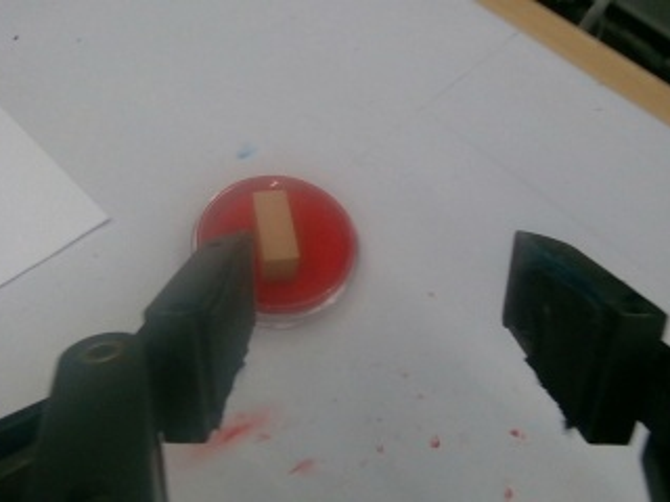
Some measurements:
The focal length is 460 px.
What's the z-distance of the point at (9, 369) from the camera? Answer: Depth: 18.4 centimetres.
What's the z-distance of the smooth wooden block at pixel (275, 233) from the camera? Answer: Depth: 19.3 centimetres.
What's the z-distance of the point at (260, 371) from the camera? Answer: Depth: 20.1 centimetres.
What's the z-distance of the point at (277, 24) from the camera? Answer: Depth: 32.3 centimetres.
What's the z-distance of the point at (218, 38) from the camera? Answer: Depth: 30.4 centimetres.
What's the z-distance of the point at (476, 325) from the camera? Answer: Depth: 23.1 centimetres.
